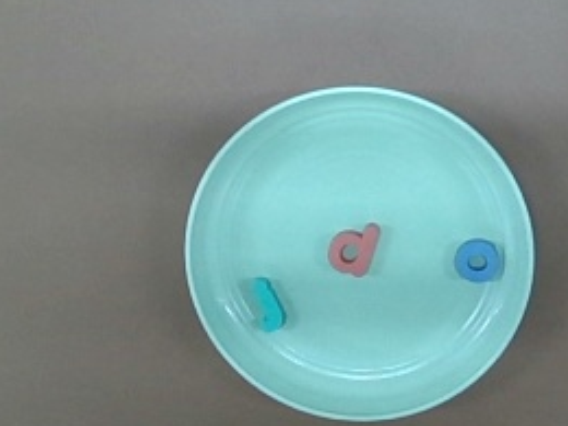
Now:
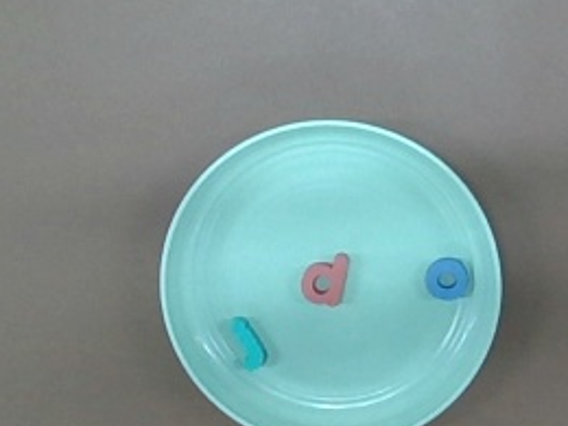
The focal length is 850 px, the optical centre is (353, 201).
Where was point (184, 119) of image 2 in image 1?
[225, 70]
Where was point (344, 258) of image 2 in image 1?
[374, 229]
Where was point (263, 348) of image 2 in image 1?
[282, 311]
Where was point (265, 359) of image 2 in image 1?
[283, 322]
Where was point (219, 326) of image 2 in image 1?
[240, 285]
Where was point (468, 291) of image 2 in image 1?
[497, 275]
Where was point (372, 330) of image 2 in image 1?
[395, 304]
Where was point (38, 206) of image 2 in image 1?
[67, 145]
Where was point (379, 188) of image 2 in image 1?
[418, 162]
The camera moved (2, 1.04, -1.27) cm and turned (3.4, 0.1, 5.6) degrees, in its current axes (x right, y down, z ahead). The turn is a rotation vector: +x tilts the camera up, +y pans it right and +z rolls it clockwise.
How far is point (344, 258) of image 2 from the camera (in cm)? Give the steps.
In image 1: (374, 229)
Lens distortion: small
With the camera's turn undone = (374, 229) rotated by (-3.4, -0.1, -5.6) degrees = (378, 277)
Parallax in x = 378 - 344 = 34 px
Pixels from centre = 378 - 353 = 25 px
Depth = (focal length · move right - pixels from centre · move ahead) / parallax = (850 · 2 - 25 · (-1.27)) / 34 = (1700 - (-31.75)) / 34 = 1731.75 / 34 = 50.9 cm
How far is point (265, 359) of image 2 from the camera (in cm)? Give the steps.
In image 1: (283, 322)
Lens distortion: small
With the camera's turn undone = (283, 322) rotated by (-3.4, -0.1, -5.6) degrees = (296, 380)
Parallax in x = 296 - 265 = 31 px
Pixels from centre = 296 - 353 = -57 px
Depth = (focal length · move right - pixels from centre · move ahead) / parallax = (850 · 2 - (-57) · (-1.27)) / 31 = (1700 - 72.39) / 31 = 1627.61 / 31 = 52.5 cm
